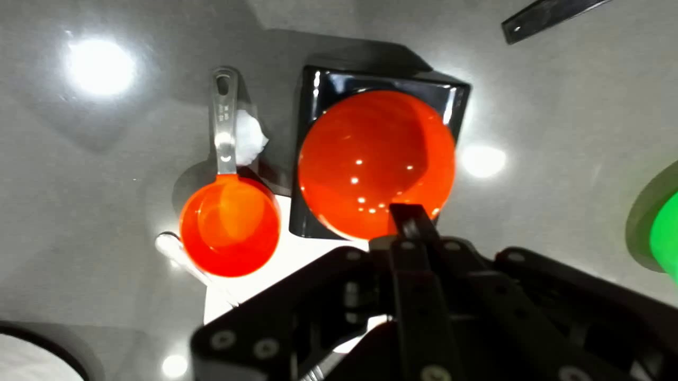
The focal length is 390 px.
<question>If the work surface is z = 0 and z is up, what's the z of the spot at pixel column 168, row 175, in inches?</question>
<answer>0.0 inches.</answer>
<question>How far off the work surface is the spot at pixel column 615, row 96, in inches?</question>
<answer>0.0 inches.</answer>
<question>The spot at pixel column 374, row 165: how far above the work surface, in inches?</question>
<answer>4.9 inches.</answer>
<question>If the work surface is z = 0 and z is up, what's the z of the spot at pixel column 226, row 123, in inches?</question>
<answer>0.8 inches.</answer>
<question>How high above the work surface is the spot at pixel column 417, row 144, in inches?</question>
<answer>4.8 inches.</answer>
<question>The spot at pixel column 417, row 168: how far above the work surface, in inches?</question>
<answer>5.0 inches.</answer>
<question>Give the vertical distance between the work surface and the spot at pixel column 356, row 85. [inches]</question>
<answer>3.0 inches.</answer>
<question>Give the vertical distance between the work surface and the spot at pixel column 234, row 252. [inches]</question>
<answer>0.9 inches.</answer>
